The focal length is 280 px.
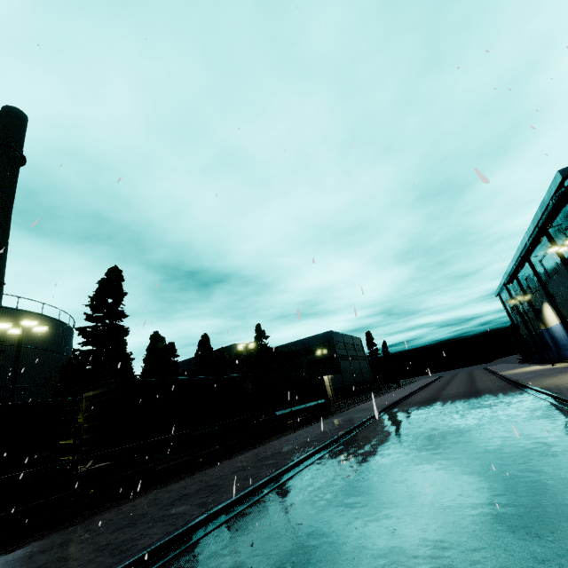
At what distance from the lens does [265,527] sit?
7199 mm

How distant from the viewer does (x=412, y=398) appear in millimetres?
35312

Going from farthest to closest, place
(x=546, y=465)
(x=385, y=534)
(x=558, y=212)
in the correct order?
(x=558, y=212), (x=546, y=465), (x=385, y=534)

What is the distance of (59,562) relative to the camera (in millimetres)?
6934

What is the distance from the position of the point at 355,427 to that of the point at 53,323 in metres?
28.2

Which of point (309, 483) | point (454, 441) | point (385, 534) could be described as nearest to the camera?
point (385, 534)

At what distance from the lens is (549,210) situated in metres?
26.1

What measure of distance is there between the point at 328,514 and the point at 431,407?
774 inches

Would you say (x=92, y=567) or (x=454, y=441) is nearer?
(x=92, y=567)

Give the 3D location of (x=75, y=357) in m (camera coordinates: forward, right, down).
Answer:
(24.34, -17.84, 6.28)

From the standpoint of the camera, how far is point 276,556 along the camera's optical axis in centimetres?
575

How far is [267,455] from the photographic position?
15.3 meters

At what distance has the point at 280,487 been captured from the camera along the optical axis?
1021 centimetres

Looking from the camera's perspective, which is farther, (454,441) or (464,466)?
(454,441)

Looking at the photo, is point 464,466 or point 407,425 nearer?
point 464,466

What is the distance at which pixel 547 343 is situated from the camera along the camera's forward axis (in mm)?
47188

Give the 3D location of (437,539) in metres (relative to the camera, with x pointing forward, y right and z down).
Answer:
(5.25, 2.83, 4.72)

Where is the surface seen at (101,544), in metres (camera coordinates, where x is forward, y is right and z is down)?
(7.53, -4.83, 6.90)

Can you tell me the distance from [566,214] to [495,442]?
28186 mm

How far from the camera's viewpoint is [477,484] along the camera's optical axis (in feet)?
23.7

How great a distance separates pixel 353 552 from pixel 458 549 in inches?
71.6

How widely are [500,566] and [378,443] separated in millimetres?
10672

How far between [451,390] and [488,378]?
12.4 metres
